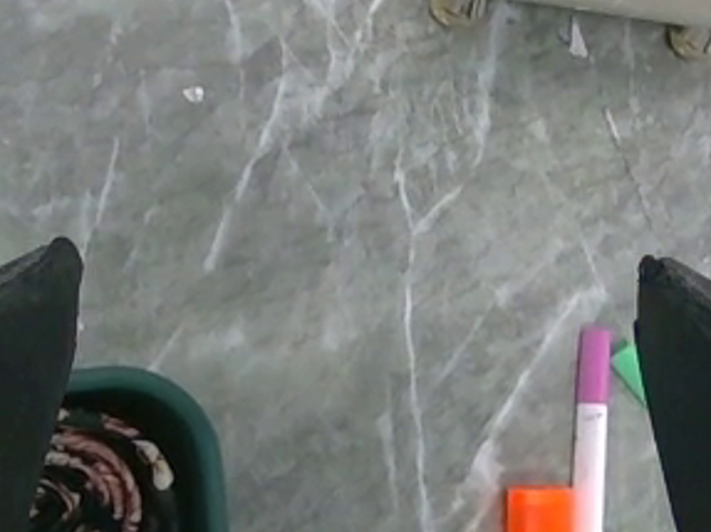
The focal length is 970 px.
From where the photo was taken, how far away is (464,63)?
40.5 cm

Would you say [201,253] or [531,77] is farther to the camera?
[531,77]

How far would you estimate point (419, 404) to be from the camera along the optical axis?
0.376 meters

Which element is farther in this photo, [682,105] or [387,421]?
[682,105]

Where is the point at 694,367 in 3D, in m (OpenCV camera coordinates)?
(0.042, 0.012, 0.121)

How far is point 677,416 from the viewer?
12.8 cm

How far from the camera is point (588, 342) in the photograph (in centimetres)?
40.1

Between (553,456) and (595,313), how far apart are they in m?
0.062

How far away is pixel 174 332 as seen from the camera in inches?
13.72

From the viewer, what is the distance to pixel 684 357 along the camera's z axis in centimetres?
12.5

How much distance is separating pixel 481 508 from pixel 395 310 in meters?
0.082

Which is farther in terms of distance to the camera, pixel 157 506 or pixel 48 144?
pixel 48 144

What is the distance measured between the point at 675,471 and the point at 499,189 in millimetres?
279

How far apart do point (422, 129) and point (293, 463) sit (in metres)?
0.140

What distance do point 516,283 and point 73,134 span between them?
0.599 feet

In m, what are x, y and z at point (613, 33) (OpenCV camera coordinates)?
(0.119, -0.107, 0.435)

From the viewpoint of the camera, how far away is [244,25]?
374 mm

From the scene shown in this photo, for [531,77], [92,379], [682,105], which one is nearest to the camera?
[92,379]

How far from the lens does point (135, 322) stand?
34.5 cm

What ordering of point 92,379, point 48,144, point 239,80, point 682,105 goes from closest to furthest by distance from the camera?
1. point 92,379
2. point 48,144
3. point 239,80
4. point 682,105

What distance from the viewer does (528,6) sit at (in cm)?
42.2

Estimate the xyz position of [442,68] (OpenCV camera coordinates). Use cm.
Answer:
(3.7, -8.4, 40.2)

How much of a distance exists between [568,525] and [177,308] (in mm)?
168
